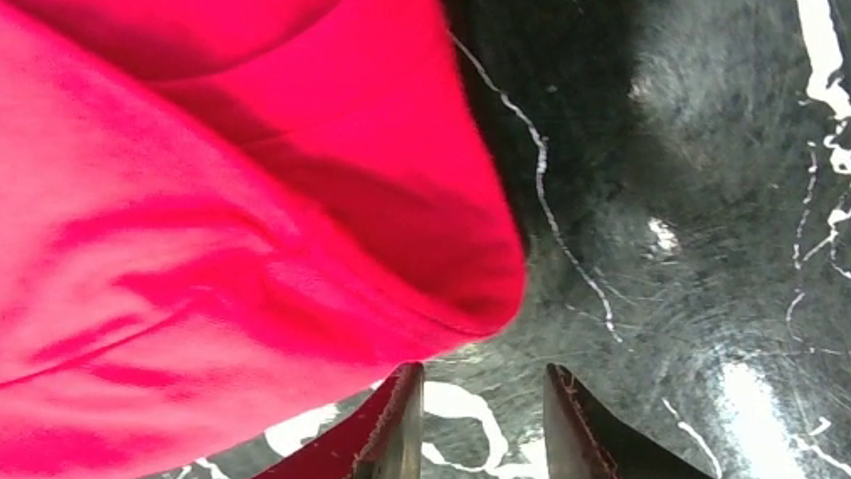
How far apart are the jaw tips and the red cloth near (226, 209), in m? Round it.
Around 0.07 metres to the red cloth.
